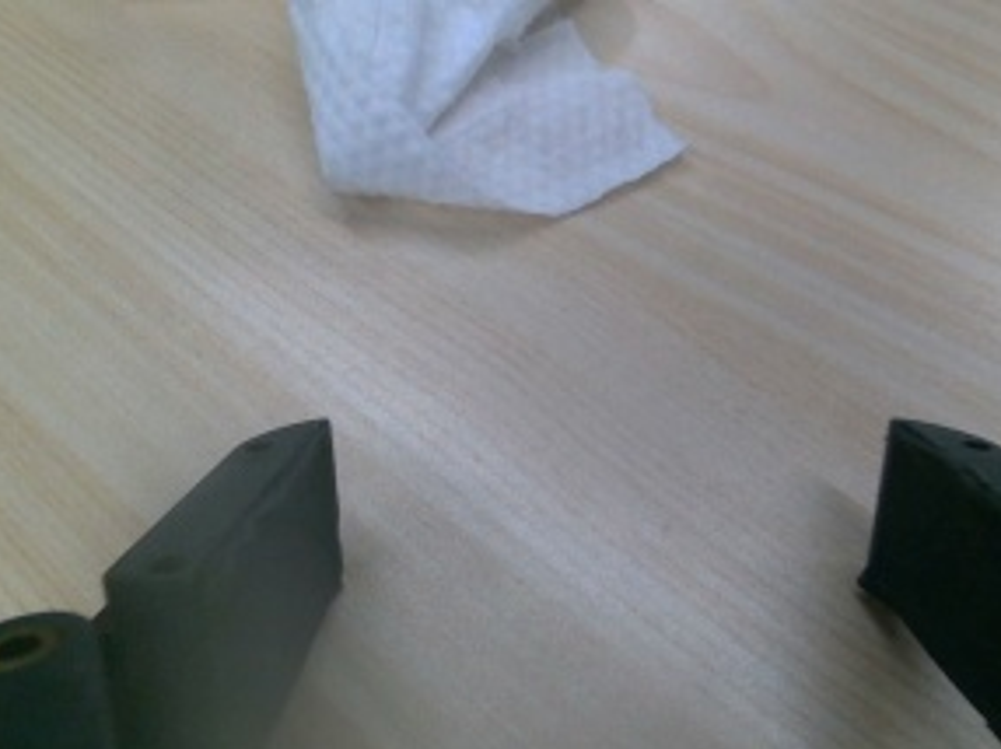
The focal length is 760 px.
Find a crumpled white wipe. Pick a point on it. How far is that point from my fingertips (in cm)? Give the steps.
Where the fingertips would meet: pixel (602, 463), depth ≈ 11.2 cm
Crumpled white wipe: pixel (477, 96), depth ≈ 14.8 cm
Ahead = object depth - fingertip depth = 14.8 - 11.2 = 3.6 cm
Right of the fingertips ≈ -2.1 cm
Down from the fingertips ≈ -6.9 cm
Distance = sqrt(ahead^2 + right^2 + down^2) = sqrt(3.6^2 + (-2.1)^2 + (-6.9)^2) = 8.1 cm
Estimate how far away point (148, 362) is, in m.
0.120
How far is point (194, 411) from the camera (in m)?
0.116
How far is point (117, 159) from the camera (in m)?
0.141
